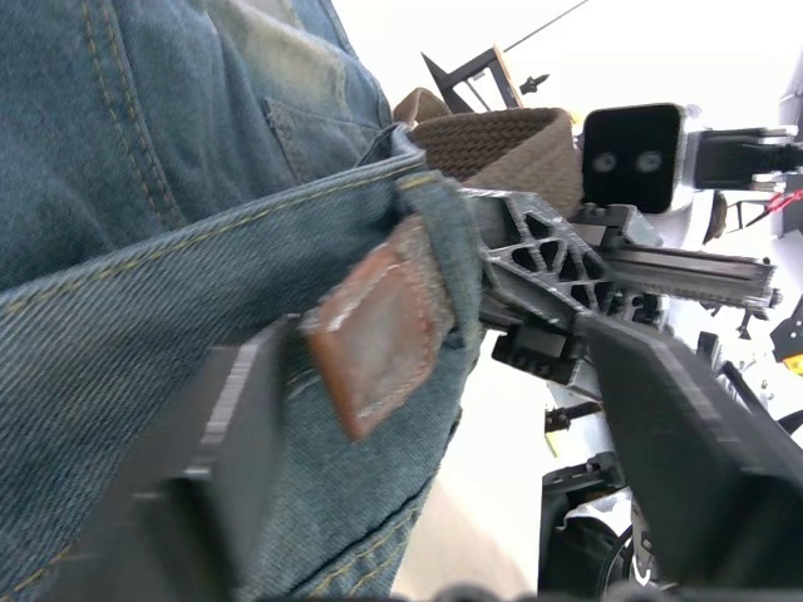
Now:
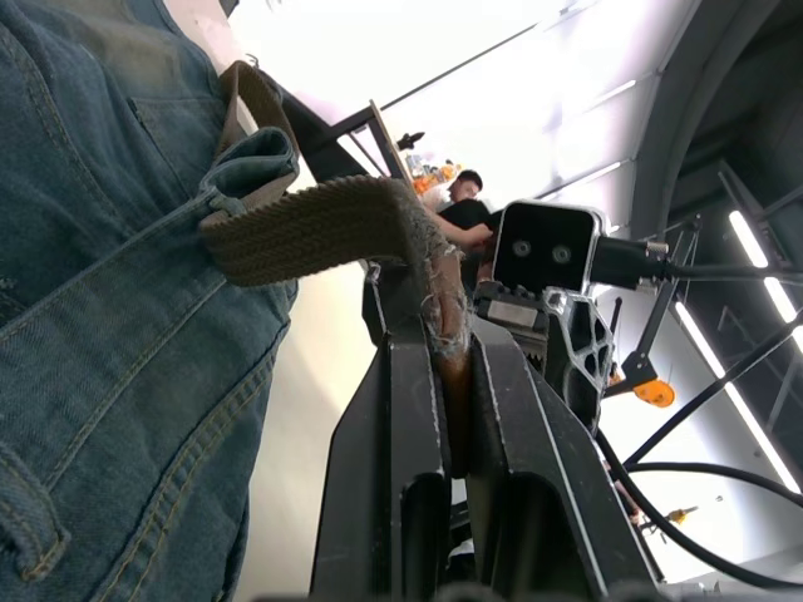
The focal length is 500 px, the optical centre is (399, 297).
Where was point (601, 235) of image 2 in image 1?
moved
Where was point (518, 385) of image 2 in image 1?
on the gripper
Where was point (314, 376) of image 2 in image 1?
hidden
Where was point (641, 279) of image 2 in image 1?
moved
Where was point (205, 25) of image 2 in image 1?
out of view
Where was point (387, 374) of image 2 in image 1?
on the gripper
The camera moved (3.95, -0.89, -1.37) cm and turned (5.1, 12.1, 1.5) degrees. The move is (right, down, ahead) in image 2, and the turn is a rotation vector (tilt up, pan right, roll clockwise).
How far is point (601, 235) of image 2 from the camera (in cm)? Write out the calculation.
Match in image 1: it moved, so can't triangulate
Depth by eye ≈ 22.2 cm
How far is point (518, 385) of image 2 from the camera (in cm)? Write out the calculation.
Match in image 1: it moves with the camera, so can't triangulate
Depth by eye ≈ 7.1 cm
